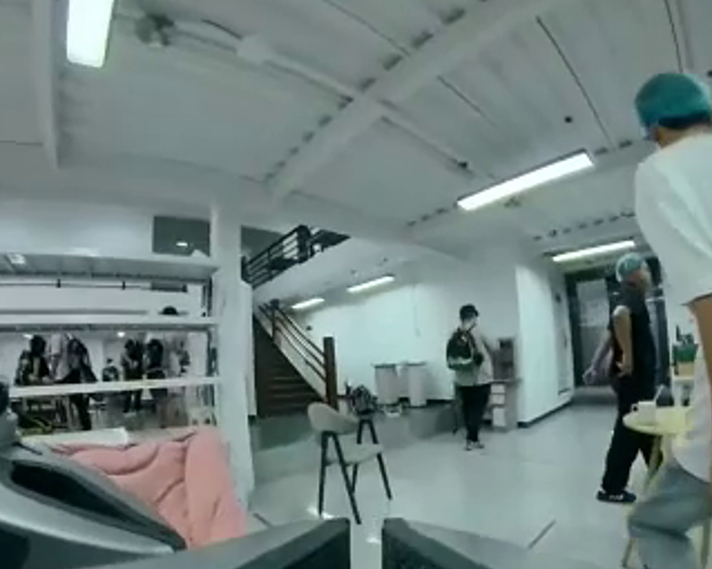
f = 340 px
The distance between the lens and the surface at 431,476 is 2.72 m.
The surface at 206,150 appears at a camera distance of 2.88 m.
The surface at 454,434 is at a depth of 4.31 m.
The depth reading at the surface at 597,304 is 5.38 m.
